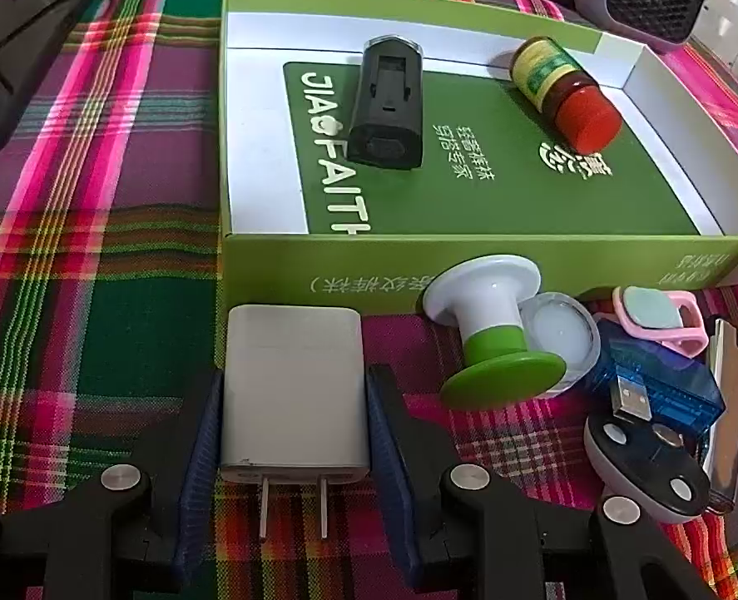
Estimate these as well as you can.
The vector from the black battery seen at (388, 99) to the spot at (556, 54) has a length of 3.7 inches.
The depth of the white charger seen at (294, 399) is 4.3 inches.
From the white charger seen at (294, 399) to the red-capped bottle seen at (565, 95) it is 6.7 inches.
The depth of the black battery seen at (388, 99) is 6.8 inches.
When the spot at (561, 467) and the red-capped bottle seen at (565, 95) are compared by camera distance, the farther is the red-capped bottle seen at (565, 95).
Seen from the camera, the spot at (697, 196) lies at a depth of 8.9 inches.
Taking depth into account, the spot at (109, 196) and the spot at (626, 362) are 6.7 inches apart.
